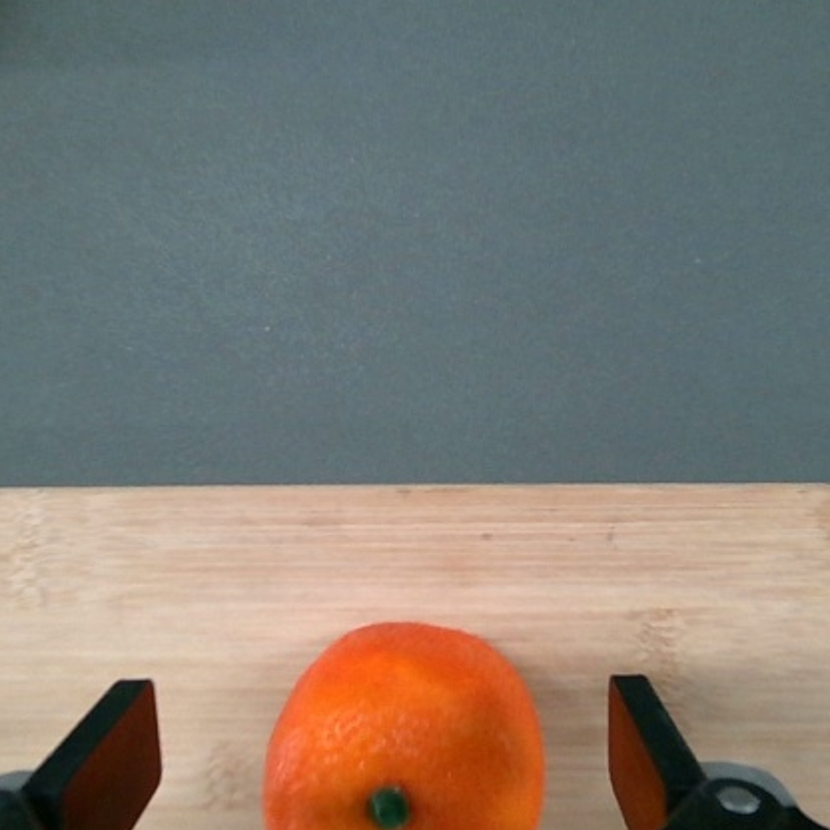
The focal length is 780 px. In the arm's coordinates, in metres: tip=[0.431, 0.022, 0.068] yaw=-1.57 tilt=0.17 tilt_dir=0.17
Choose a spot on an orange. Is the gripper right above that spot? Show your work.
Orange: at (404, 761)
Going straight down, the gripper lands at: (387, 726)
Gap right in the picture ≈ 0.004 m
Gap up in the picture ≈ -0.007 m
Picture right, in the arm's axes = (cos(yaw), sin(yaw)) = (cos(-1.57), sin(-1.57)) = (0.001, -1.000)
Picture up, in the arm's axes = (-sin(yaw), cos(yaw)) = (1.000, 0.001)
Move = gap right × picture right + gap up × picture up = 0.004 × (0.001, -1.000) + (-0.007) × (1.000, 0.001) = (-0.007, -0.004) m
Goal = tip + move = (0.431, 0.022) + (-0.007, -0.004) = (0.424, 0.018) m
Length of the move = √((-0.007)² + (-0.004)²) = 0.008 m
Lined up (within 0.02 m)? 0.008 < 0.02, so yes
